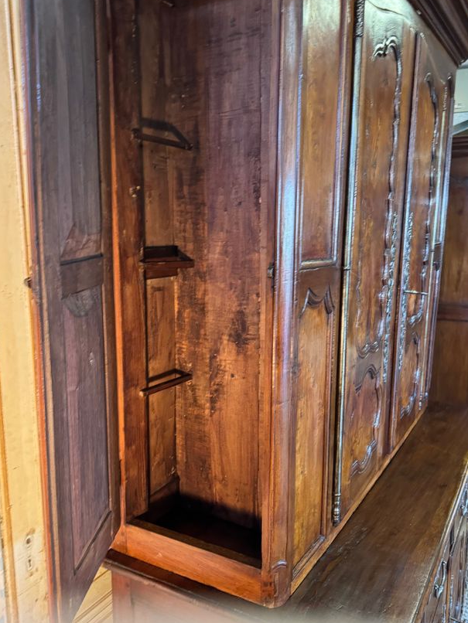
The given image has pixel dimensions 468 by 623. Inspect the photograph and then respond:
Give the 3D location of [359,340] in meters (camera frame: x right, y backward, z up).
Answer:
(0.33, -1.40, -0.08)

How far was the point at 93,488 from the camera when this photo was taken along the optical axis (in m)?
1.10

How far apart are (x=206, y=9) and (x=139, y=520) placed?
126 centimetres

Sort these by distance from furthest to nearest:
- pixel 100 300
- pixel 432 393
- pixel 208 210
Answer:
1. pixel 432 393
2. pixel 208 210
3. pixel 100 300

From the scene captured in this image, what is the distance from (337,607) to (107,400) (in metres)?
0.67

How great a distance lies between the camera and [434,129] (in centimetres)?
195

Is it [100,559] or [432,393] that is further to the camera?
[432,393]

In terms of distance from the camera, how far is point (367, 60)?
1252 millimetres

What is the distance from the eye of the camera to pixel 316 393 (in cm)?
119

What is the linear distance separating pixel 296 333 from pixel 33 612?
785 millimetres

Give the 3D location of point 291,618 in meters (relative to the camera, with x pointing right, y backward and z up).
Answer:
(0.12, -1.11, -0.64)

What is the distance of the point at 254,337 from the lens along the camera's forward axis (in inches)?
53.1

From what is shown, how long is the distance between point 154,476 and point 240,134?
0.91 metres

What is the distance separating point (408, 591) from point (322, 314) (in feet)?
2.20

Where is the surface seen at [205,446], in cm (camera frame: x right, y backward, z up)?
(-8, -148, -38)

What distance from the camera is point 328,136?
1.10 m

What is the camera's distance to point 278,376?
1.01 meters

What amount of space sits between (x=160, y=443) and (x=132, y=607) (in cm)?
40

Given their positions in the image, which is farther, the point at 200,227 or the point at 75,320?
the point at 200,227

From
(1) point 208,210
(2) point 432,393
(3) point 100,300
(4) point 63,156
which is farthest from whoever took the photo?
(2) point 432,393

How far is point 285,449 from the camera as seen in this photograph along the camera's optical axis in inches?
41.4

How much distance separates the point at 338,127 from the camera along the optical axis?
1140 millimetres
